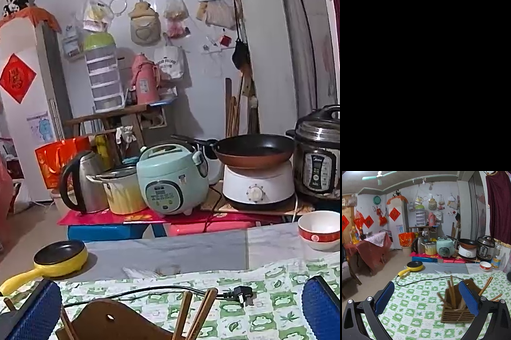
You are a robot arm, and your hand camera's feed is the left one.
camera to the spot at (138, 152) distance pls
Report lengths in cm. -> 209.3 cm
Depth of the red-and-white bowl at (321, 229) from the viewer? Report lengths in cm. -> 58.9 cm
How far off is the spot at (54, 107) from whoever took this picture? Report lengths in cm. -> 233.2 cm
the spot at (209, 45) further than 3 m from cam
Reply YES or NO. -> NO
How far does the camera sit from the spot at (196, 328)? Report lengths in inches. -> 8.6 in
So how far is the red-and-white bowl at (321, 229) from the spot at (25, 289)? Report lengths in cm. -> 71.7 cm
